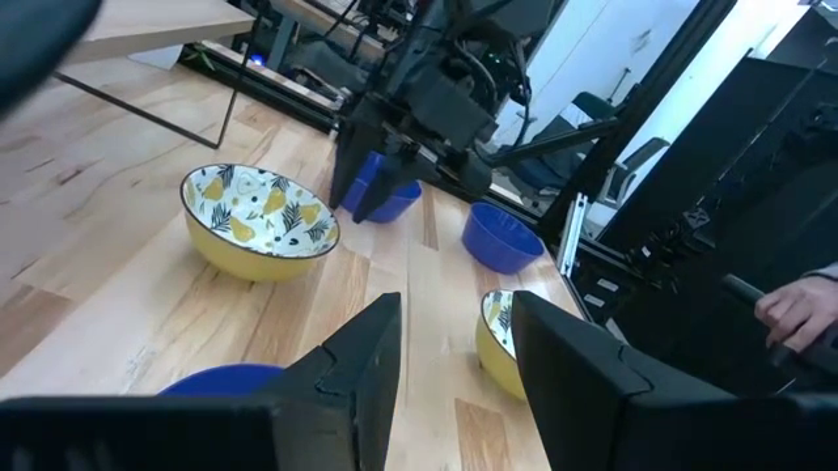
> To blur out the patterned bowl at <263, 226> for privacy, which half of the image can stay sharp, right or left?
right
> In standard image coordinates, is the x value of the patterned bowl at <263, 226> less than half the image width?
yes
